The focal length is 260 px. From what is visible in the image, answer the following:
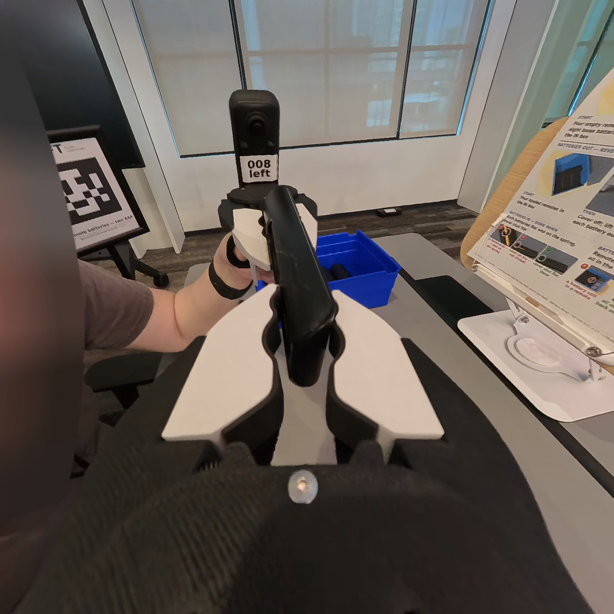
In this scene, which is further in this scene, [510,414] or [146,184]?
[146,184]

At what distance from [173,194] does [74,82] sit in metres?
1.68

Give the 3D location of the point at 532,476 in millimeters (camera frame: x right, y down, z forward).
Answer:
(277, 209, 317)

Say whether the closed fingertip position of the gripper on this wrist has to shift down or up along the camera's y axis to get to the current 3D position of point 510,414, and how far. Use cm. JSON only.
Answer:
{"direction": "down", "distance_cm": 16.5}

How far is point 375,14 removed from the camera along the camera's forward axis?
2198 mm

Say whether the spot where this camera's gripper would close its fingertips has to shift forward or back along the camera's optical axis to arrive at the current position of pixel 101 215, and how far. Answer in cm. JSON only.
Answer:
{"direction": "forward", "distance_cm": 64.8}

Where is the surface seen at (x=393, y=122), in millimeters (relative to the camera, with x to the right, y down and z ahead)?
(912, -1939, 2704)

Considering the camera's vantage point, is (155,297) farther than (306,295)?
Yes

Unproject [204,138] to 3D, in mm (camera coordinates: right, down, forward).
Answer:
(-972, -1594, 2444)

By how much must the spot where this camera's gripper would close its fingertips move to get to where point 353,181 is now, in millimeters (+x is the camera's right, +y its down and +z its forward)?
(525, -1403, 2755)

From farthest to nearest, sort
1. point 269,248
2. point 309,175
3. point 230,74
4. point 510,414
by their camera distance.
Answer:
1. point 309,175
2. point 230,74
3. point 510,414
4. point 269,248

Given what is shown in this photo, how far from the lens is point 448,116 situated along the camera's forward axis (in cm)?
277.3

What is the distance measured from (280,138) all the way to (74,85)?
1.90 m

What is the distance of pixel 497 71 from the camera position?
252.0 centimetres

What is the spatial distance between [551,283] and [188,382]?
0.45 m

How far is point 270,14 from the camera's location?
2074 millimetres

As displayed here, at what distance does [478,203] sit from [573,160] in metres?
3.30

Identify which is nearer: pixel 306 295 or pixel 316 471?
pixel 316 471

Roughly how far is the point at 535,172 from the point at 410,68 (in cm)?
302.1

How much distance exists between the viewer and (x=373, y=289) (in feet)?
1.78

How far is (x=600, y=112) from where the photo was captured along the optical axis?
1.059ft

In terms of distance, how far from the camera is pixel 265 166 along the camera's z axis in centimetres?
27.5

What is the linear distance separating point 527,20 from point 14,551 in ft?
13.05

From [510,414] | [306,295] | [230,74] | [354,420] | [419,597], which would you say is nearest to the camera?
[419,597]

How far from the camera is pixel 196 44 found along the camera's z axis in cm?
208.1

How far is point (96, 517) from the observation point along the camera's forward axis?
4.9 centimetres

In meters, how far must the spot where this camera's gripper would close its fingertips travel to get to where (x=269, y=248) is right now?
0.06
